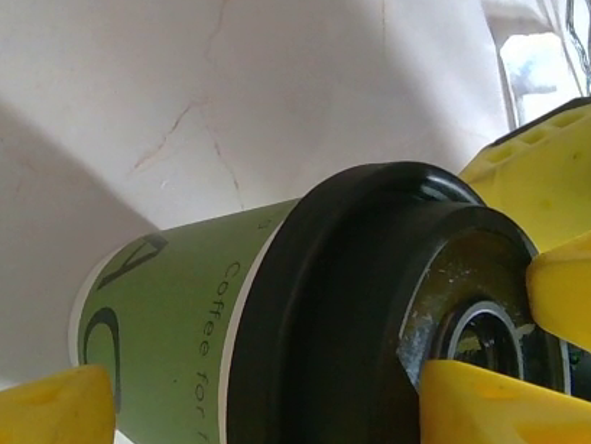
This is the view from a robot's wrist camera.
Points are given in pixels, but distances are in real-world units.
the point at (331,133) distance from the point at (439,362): 18.2 cm.
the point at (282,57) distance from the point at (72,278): 13.0 cm.
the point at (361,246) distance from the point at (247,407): 3.3 cm.
